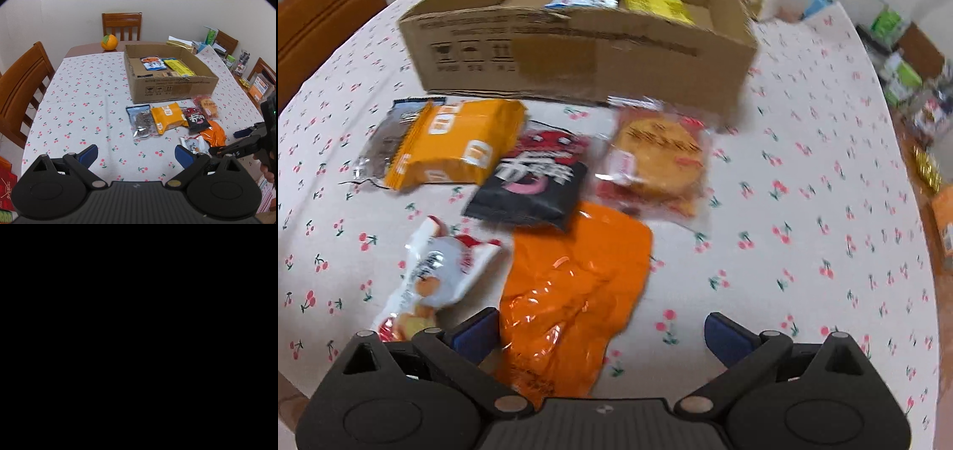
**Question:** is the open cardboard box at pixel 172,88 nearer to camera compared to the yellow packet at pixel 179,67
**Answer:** Yes.

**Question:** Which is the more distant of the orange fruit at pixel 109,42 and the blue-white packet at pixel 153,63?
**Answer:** The orange fruit.

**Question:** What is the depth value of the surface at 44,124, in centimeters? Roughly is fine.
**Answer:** 26 cm.

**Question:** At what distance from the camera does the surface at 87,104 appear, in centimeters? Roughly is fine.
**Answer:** 31 cm.

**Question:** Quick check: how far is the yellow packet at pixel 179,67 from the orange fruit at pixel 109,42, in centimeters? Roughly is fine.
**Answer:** 33 cm.

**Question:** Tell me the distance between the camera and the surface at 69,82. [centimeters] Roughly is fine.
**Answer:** 37 cm.

